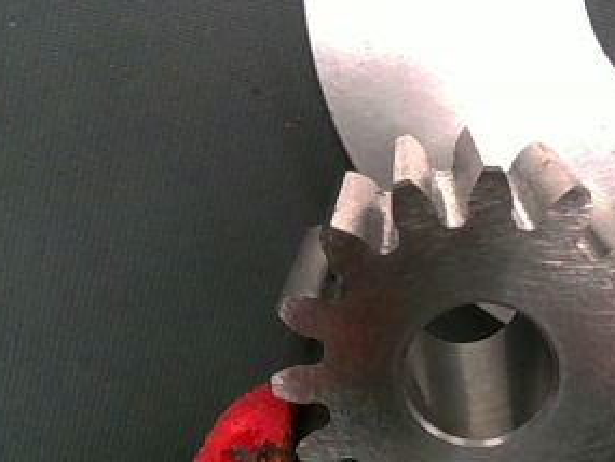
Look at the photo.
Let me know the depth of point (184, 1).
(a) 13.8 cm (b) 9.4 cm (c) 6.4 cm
a
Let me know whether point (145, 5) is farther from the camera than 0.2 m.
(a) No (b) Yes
a
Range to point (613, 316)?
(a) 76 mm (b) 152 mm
a
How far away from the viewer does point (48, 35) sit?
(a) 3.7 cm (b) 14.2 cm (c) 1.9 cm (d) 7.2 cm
b
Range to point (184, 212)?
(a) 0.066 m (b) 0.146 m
b
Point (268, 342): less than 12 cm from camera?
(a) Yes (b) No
b
